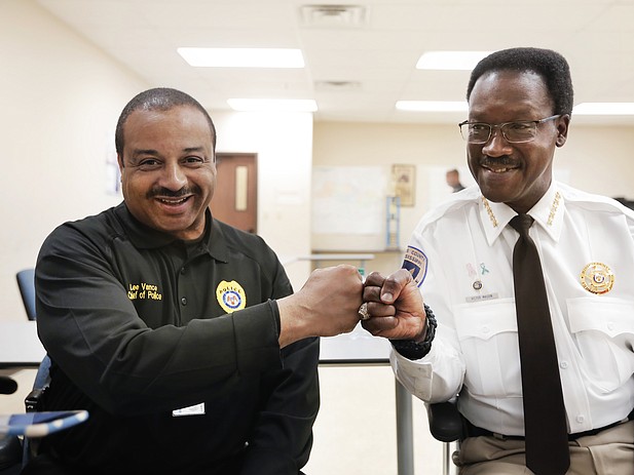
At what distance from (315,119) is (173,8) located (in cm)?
498

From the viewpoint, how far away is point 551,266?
4.39 ft

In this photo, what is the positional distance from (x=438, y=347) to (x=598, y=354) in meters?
0.37

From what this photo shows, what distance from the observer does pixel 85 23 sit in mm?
4763

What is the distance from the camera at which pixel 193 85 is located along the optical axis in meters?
6.91

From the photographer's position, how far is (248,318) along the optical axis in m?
0.95

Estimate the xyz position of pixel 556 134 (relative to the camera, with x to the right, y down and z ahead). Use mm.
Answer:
(590, -253, 1341)

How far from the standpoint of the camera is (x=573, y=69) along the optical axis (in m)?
5.75

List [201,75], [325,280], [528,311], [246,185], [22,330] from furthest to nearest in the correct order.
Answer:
[246,185]
[201,75]
[22,330]
[528,311]
[325,280]

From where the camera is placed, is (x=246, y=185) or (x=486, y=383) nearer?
(x=486, y=383)

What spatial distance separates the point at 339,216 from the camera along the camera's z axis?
30.4ft

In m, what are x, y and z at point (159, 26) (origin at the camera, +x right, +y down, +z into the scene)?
(-1.36, -1.83, 4.77)

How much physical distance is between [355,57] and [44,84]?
2864 mm

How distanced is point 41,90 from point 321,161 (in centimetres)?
541

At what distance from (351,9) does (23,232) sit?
10.0 feet

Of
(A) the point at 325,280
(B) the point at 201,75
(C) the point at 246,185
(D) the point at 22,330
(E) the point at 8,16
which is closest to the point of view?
(A) the point at 325,280

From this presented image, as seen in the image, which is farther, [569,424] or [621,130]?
[621,130]

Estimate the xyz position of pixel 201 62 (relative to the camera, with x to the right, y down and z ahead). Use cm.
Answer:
(-123, -188, 588)

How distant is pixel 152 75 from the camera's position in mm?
6575

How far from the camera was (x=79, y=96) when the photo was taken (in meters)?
5.17

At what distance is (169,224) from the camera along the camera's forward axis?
4.11 ft

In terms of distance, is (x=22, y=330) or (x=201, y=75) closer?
(x=22, y=330)

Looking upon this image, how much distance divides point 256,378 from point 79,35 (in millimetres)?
4839
